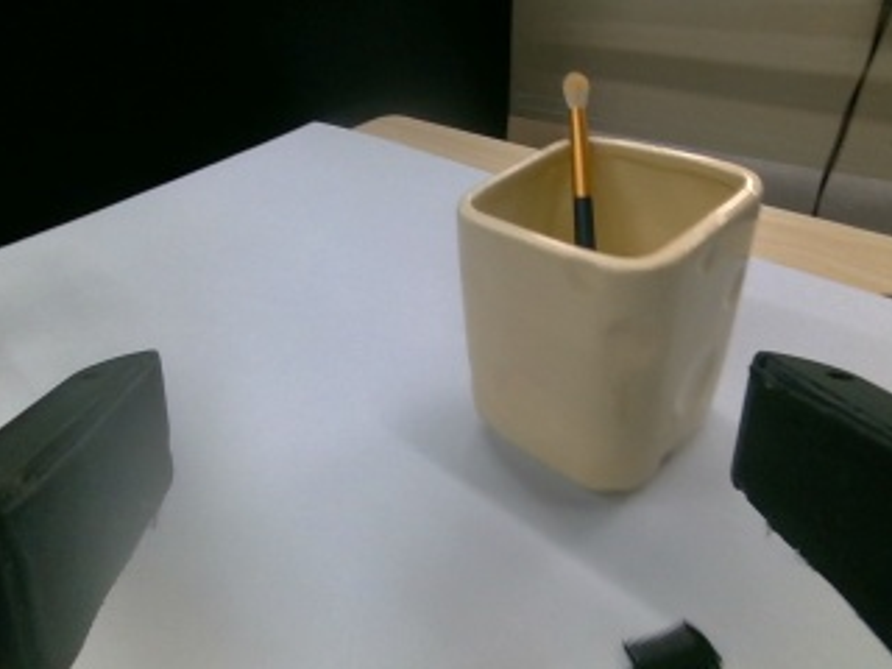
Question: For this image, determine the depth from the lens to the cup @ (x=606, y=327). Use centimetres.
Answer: 18.5 centimetres

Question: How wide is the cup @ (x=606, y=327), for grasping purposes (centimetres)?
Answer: 11.5 centimetres

